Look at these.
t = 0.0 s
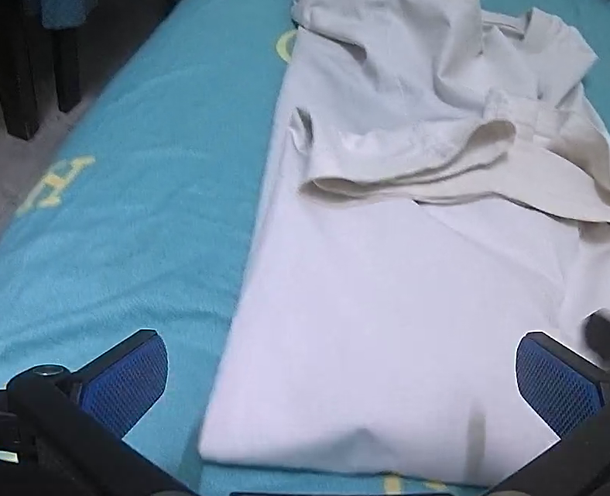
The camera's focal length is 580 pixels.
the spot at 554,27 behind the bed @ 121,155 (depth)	14.4 centimeters
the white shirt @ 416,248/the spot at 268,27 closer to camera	The white shirt @ 416,248
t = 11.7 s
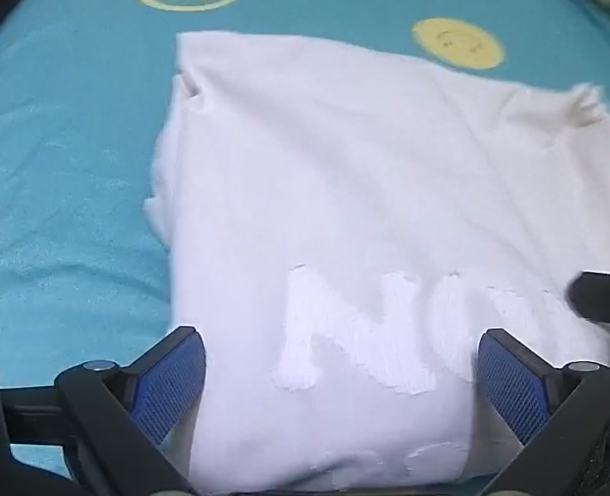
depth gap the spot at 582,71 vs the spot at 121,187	15.8 centimeters
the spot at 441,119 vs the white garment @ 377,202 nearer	The white garment @ 377,202
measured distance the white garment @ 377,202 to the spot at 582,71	31.8 centimeters
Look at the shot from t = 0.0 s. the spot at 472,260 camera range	26.8 centimeters
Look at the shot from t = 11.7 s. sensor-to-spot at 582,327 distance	19.8 centimeters
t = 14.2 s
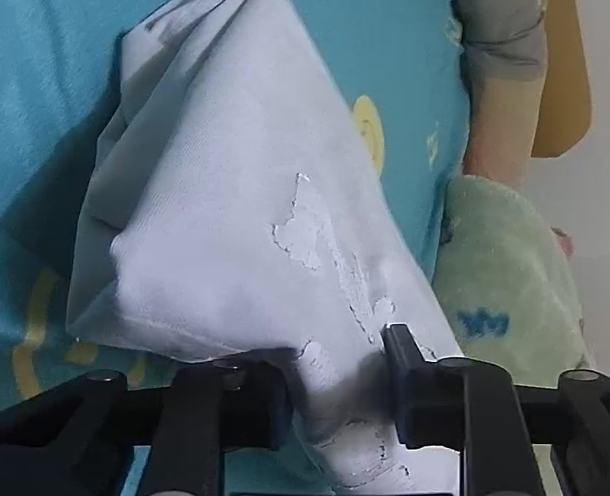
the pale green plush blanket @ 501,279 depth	56.8 centimeters
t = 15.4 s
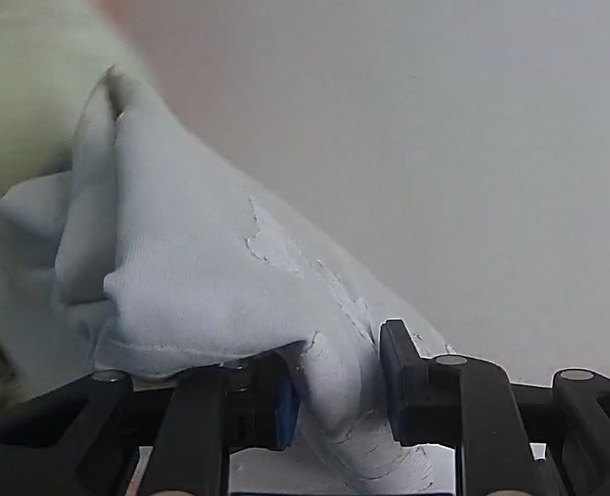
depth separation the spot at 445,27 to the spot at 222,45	14.2 centimeters
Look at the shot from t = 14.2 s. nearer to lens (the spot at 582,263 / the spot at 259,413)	The spot at 259,413
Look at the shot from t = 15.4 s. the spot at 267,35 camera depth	77.2 centimeters
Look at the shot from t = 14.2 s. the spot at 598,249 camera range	137.0 centimeters
